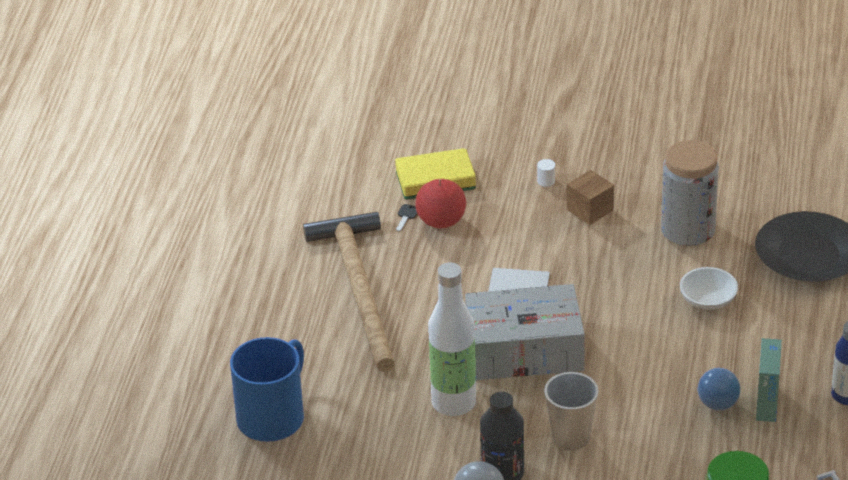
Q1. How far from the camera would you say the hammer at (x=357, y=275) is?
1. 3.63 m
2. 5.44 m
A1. 1

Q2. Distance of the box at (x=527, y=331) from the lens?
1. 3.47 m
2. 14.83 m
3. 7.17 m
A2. 1

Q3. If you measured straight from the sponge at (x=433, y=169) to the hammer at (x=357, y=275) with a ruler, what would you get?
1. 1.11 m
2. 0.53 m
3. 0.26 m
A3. 3

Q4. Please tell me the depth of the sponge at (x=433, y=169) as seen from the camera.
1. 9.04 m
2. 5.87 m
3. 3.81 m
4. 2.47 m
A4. 3

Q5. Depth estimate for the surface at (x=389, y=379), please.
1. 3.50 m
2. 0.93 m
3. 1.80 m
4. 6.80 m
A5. 1

